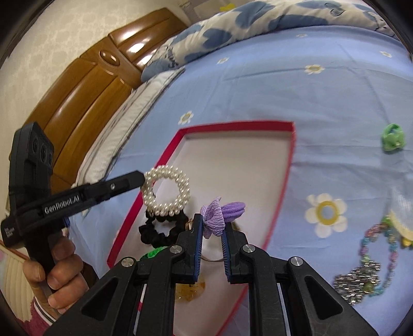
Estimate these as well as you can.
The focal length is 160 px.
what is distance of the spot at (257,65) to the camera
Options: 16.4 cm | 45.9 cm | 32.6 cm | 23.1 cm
32.6 cm

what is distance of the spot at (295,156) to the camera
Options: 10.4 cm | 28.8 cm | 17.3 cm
17.3 cm

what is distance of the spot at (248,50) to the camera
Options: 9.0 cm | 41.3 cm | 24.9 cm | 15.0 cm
41.3 cm

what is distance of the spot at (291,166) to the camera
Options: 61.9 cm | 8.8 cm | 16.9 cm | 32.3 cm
16.9 cm

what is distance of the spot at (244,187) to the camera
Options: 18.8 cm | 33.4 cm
18.8 cm

